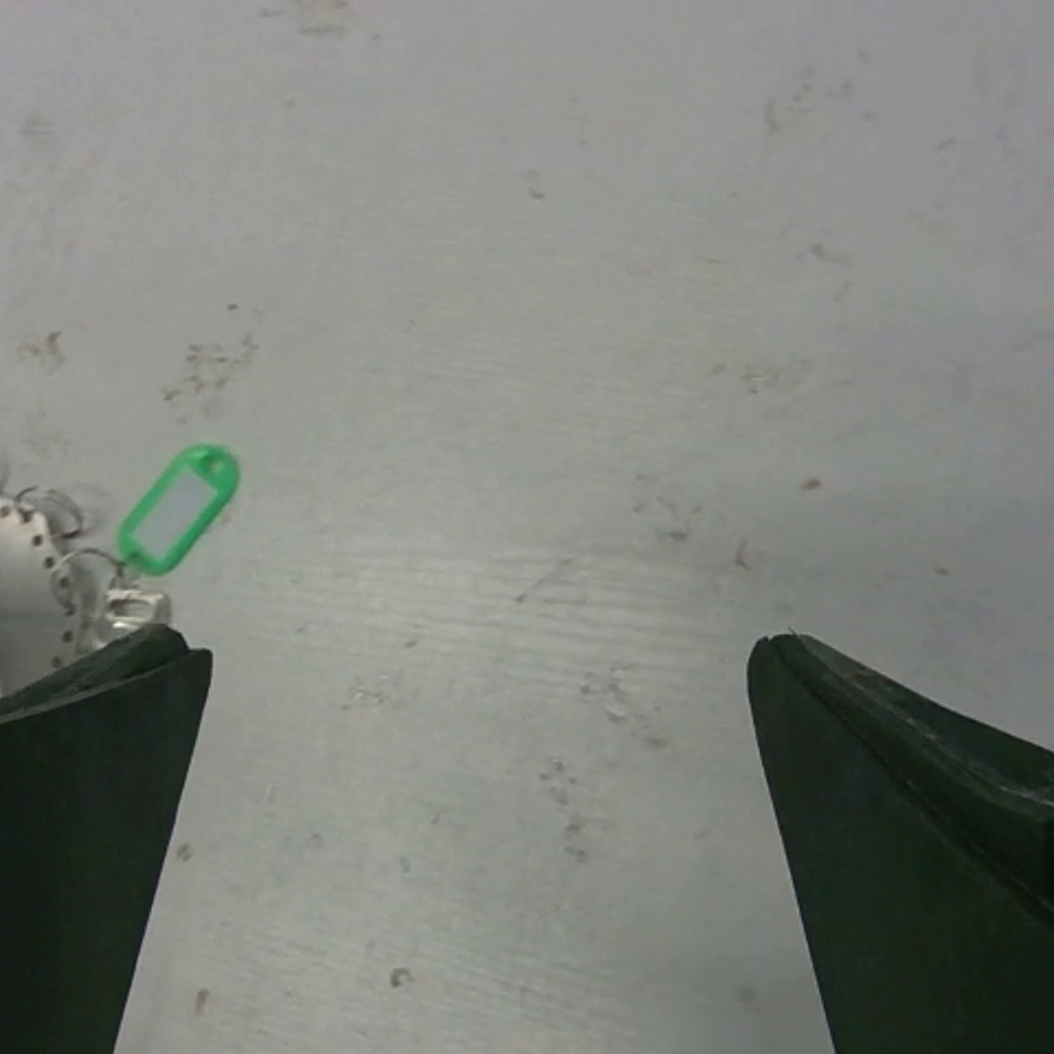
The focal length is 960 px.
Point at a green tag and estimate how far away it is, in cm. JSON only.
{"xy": [165, 525], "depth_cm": 32.1}
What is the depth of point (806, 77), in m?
0.307
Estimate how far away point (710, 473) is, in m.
0.285
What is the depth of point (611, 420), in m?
0.296
